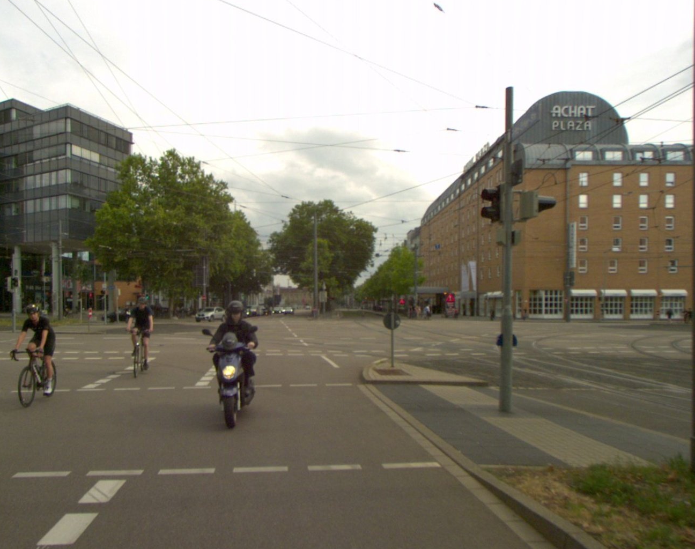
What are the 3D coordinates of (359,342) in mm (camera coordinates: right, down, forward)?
(306, 3151, 22623)

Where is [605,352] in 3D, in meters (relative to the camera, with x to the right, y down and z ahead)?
(8.94, 2.88, 19.05)

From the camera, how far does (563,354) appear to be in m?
18.2

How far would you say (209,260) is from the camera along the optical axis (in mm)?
58236

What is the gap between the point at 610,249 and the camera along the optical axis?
69006 millimetres

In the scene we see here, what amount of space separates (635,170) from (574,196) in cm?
846

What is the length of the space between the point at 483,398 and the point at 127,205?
5217cm

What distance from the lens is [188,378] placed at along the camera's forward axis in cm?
1105

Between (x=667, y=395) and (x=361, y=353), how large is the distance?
930cm

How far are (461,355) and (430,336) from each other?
9825 mm

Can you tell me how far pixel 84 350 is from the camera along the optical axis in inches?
673

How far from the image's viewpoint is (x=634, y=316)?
69.2m

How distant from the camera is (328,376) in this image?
11.1 m

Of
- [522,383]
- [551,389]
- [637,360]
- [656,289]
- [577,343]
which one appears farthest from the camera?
[656,289]

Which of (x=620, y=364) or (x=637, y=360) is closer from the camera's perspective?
(x=620, y=364)

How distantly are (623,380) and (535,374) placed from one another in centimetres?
174

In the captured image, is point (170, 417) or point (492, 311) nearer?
point (170, 417)

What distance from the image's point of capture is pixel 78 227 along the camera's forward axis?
57.5 meters

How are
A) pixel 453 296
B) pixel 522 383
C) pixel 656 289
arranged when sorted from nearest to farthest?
pixel 522 383 < pixel 656 289 < pixel 453 296

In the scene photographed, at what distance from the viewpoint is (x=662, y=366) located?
594 inches

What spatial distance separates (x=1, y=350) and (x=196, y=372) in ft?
36.7

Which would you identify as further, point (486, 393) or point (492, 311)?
point (492, 311)

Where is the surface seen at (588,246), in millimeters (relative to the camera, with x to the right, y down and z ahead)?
(29650, -3123, 68603)
